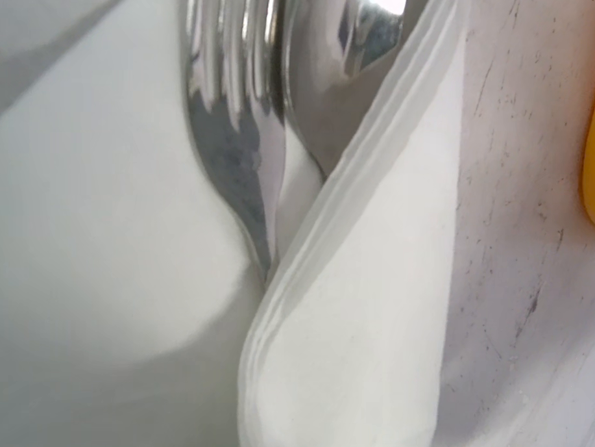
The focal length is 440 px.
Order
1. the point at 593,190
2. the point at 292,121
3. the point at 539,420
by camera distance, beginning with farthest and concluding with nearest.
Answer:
the point at 539,420
the point at 593,190
the point at 292,121

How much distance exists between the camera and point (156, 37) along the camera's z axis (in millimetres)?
76

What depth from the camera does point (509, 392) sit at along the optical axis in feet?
0.706

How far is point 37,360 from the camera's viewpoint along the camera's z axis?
0.068m

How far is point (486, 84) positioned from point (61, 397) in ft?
0.508

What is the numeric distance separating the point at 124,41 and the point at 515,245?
0.587 feet

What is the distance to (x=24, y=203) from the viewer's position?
0.212ft

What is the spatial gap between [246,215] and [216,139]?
0.015m

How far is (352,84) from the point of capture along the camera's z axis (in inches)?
3.88

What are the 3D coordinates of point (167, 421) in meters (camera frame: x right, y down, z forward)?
(-0.027, 0.038, 0.086)

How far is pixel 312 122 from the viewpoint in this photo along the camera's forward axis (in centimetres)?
9.7

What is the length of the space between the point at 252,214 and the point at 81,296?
35 millimetres

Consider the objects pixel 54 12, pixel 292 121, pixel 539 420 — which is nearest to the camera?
pixel 54 12

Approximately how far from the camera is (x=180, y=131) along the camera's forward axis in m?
0.080

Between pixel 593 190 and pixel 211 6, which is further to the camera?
pixel 593 190

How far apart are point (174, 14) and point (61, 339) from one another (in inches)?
2.14

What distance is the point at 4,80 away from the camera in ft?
0.204

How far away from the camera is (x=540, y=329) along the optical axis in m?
0.234

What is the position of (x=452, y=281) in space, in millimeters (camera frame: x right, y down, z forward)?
(56, 20, 160)

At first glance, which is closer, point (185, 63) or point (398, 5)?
point (185, 63)

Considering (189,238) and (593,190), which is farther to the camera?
(593,190)

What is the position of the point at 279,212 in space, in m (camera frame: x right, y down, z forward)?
(-0.004, -0.002, 0.096)
